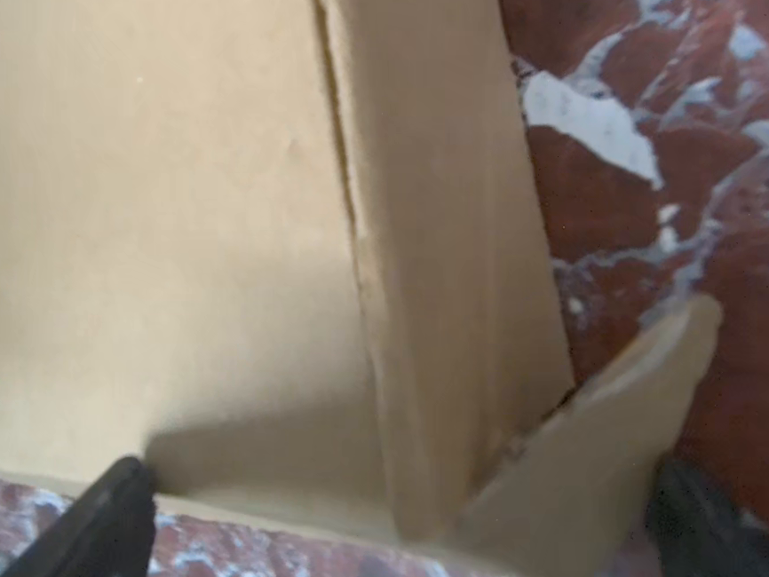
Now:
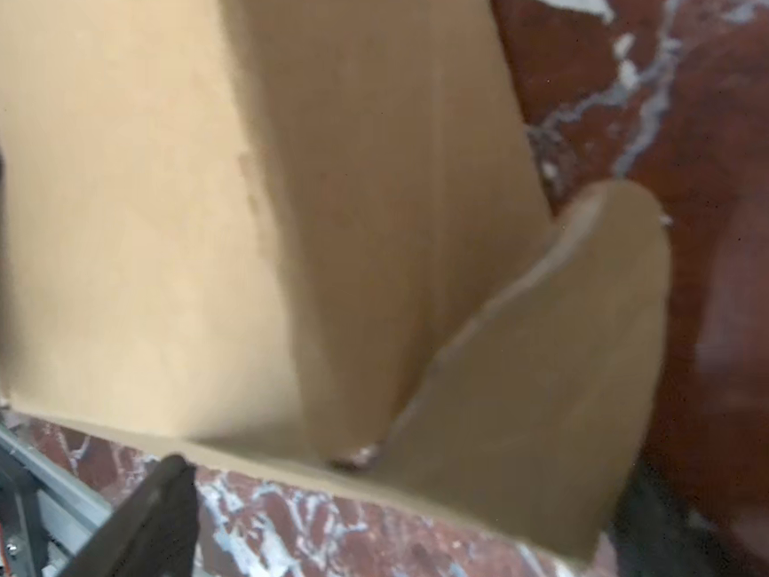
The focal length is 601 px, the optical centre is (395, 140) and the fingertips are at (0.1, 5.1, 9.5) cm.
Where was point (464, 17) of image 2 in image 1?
[510, 144]
